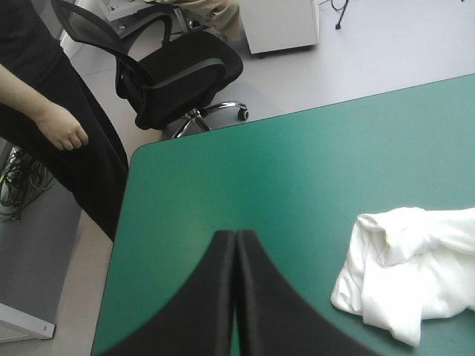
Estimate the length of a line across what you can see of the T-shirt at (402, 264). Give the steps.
Physical size ≈ 17.8 cm
Edge pixels: (402, 208), (402, 341)
Size in the image = 341 - 208 = 133 px
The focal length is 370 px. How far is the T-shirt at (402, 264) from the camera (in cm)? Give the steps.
Distance = focal length · physical size / size in the image = 370 · 17.8 / 133 = 49.5 cm
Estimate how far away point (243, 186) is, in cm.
63.9
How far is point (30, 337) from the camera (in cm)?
158.4
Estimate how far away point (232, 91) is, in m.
2.057
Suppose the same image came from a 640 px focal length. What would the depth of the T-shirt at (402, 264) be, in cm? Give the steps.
Distance = focal length · physical size / size in the image = 640 · 17.8 / 133 = 85.7 cm
